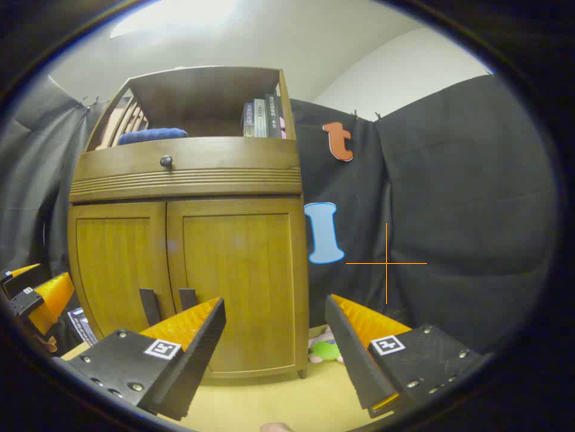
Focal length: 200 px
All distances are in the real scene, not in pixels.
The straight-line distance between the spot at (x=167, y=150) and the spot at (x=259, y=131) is 29.6 centimeters.
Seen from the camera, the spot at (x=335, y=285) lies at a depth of 83.9 centimeters.
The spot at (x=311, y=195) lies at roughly 87.8 centimeters from the camera.
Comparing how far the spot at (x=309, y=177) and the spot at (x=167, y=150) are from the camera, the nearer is the spot at (x=167, y=150).
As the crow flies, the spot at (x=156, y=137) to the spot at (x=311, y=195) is 68.7 centimeters.
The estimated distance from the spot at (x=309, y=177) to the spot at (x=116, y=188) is 77.8 centimeters.
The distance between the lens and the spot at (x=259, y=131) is 53.1 centimeters.
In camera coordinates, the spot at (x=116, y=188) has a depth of 27.3 centimeters.
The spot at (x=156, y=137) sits 33.7 centimeters from the camera.
